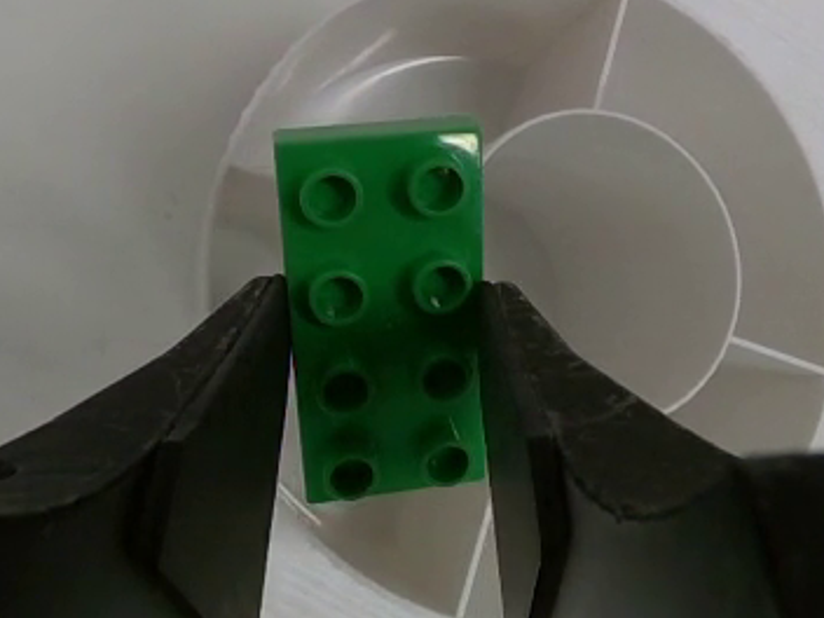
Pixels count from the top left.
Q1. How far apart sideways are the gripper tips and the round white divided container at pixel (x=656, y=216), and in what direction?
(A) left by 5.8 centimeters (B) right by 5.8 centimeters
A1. B

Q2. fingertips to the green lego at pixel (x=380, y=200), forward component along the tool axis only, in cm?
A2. 0.7 centimeters

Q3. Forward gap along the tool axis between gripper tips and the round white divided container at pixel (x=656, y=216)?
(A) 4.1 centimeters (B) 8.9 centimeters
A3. A

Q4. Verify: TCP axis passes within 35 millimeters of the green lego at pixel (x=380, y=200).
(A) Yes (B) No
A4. A

